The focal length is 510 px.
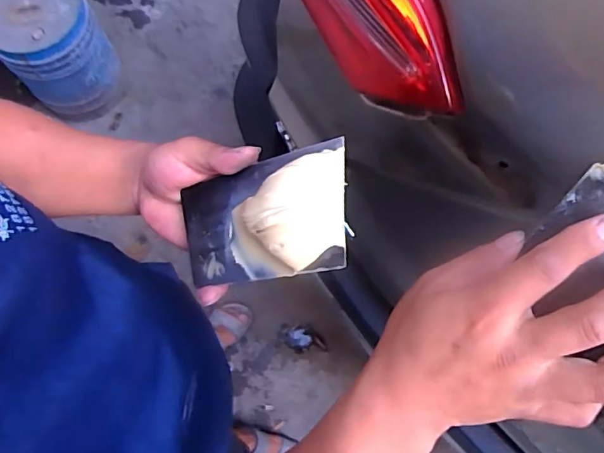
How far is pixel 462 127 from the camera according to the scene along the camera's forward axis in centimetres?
33.5

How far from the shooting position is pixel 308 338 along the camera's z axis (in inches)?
55.15

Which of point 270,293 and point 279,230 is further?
point 270,293

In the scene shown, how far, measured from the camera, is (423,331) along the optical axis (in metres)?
0.276

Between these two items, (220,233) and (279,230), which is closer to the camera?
(279,230)

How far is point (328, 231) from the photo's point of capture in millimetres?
290

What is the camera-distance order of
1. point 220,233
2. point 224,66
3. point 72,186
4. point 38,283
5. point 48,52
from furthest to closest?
1. point 224,66
2. point 48,52
3. point 72,186
4. point 220,233
5. point 38,283

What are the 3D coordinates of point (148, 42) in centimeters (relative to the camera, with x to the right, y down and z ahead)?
(-49.1, -58.8, 161.9)

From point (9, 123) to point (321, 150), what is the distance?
0.848 ft

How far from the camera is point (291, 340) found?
140.2 centimetres

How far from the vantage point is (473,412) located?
27.7cm

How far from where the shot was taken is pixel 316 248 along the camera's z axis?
0.292 meters

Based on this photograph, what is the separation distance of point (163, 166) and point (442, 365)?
221mm

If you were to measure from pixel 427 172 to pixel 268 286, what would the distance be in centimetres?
109.2

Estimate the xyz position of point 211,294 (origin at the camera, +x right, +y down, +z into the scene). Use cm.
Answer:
(-6.1, 4.6, 34.2)

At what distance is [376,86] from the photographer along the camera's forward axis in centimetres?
39.2

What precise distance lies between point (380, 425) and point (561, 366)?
0.100 meters

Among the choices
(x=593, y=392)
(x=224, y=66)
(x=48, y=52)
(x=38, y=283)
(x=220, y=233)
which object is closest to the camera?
(x=593, y=392)

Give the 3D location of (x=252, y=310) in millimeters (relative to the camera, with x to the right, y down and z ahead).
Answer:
(-140, 237, 1431)

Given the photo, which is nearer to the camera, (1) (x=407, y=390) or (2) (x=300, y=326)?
(1) (x=407, y=390)

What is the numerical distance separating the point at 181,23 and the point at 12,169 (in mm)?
1413

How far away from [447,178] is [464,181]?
0.019m

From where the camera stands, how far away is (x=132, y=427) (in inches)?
12.22
